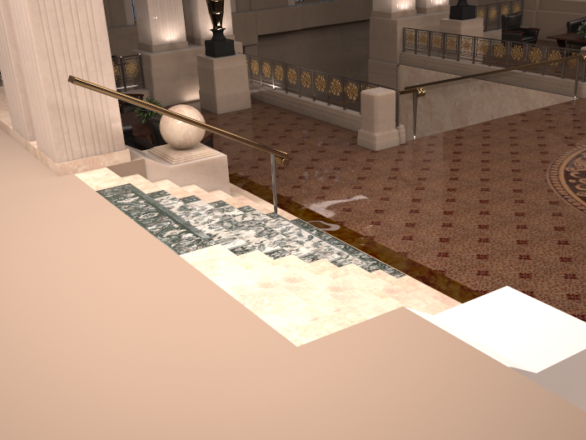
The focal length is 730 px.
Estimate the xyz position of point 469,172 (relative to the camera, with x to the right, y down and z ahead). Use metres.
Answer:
(2.30, -0.61, 9.65)

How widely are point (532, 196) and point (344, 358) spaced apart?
5.58m

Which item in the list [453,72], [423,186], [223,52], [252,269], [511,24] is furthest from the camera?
[511,24]

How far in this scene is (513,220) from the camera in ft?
26.5

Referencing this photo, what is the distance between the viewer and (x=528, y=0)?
1911cm

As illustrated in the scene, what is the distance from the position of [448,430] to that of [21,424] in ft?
6.68

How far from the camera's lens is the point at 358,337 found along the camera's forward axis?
4.09 meters

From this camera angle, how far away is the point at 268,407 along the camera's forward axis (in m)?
3.52

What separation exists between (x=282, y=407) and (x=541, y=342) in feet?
5.50

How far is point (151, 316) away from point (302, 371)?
114 centimetres

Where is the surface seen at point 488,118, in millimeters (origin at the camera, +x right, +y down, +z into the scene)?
(3956, -2037, 15035)

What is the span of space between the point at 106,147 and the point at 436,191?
158 inches

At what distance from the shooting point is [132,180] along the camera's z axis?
7388 mm

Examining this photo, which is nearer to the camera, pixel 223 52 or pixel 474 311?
pixel 474 311

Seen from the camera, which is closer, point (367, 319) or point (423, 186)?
point (367, 319)

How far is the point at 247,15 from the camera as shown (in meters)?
22.0

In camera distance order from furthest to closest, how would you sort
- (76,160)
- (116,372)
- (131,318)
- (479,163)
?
(479,163)
(76,160)
(131,318)
(116,372)

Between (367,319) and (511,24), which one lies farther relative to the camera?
(511,24)

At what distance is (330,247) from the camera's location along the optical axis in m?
6.91

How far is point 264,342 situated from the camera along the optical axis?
4095 mm

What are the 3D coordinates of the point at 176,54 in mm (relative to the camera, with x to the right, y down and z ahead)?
(-2188, -3099, 14059)

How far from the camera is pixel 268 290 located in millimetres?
4687

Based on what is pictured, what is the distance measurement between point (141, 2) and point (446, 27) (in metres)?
6.61
